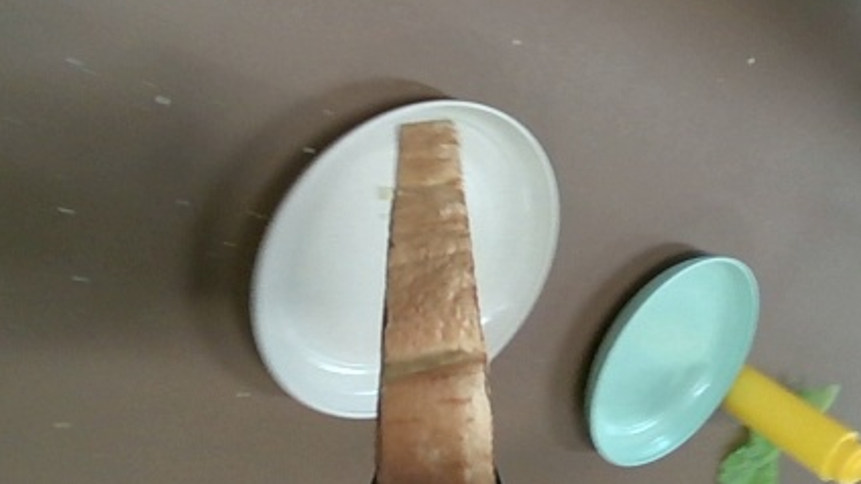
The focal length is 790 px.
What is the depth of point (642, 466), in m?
0.74
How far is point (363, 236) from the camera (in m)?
0.44
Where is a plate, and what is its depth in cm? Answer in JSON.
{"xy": [676, 346], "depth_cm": 68.9}
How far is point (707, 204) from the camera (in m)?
0.65
